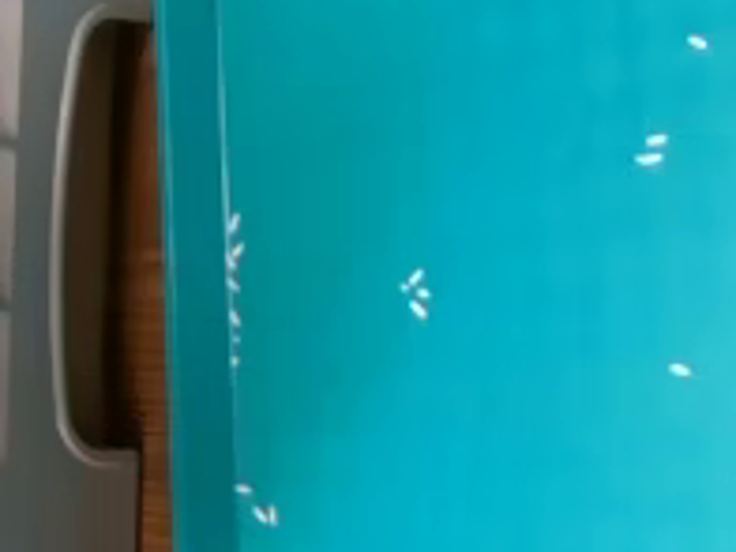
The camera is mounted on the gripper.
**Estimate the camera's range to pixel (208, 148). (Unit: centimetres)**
~42.9 cm

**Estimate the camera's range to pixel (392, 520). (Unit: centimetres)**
~38.4 cm

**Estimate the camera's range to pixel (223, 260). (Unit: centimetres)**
~42.7 cm

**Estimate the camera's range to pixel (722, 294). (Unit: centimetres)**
~32.1 cm

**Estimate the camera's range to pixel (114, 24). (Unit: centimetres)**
~44.9 cm

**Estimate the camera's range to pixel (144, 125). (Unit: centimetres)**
~45.1 cm

